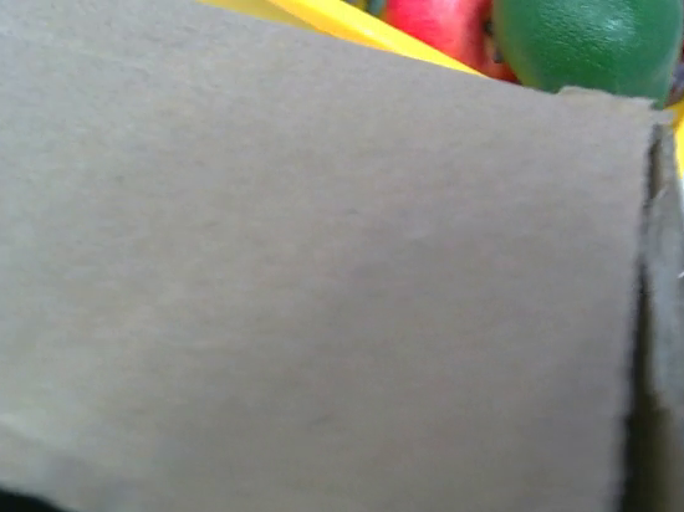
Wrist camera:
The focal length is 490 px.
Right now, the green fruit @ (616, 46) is 14.5cm from the gripper tips.
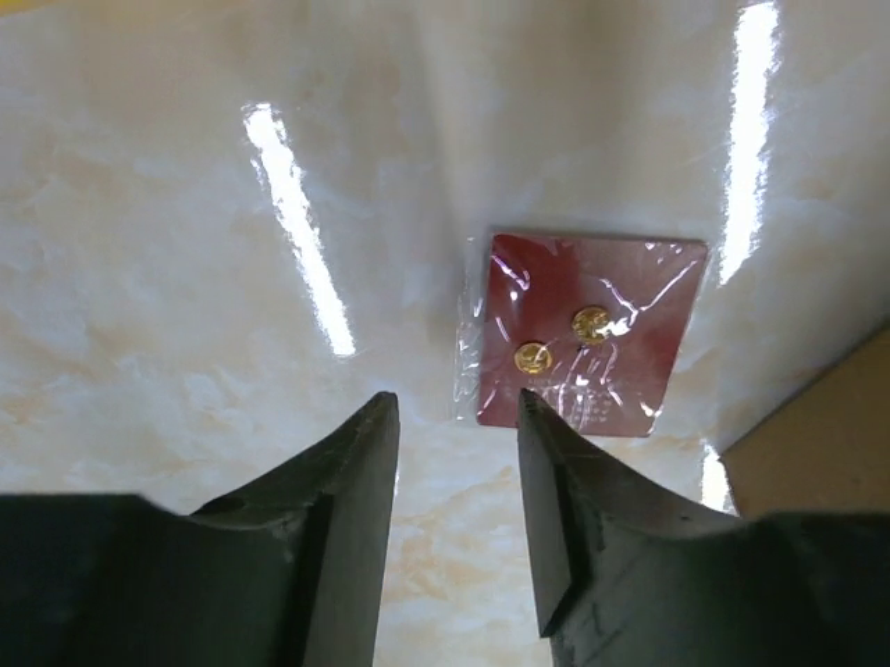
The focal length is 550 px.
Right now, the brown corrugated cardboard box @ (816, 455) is 10.3cm from the gripper tips.
